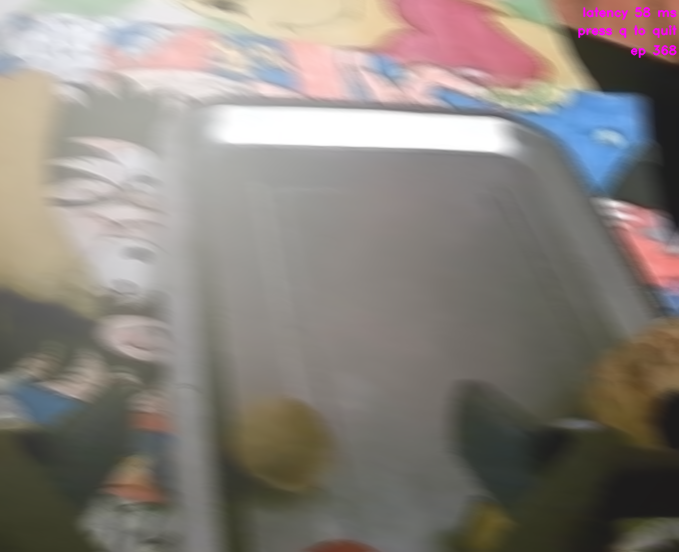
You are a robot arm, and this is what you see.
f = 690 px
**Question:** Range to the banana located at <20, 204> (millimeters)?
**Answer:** 213 mm

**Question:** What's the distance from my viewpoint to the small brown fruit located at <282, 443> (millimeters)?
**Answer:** 190 mm

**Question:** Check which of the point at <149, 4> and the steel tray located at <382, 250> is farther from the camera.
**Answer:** The point at <149, 4>

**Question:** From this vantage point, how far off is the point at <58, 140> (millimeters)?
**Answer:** 286 mm

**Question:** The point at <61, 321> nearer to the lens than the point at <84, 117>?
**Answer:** Yes

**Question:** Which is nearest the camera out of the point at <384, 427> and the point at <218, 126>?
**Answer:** The point at <384, 427>

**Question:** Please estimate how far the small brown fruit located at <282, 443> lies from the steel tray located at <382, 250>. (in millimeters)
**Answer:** 115 mm

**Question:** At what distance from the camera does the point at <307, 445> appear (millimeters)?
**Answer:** 191 mm

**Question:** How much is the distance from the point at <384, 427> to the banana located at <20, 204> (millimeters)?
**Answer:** 143 mm

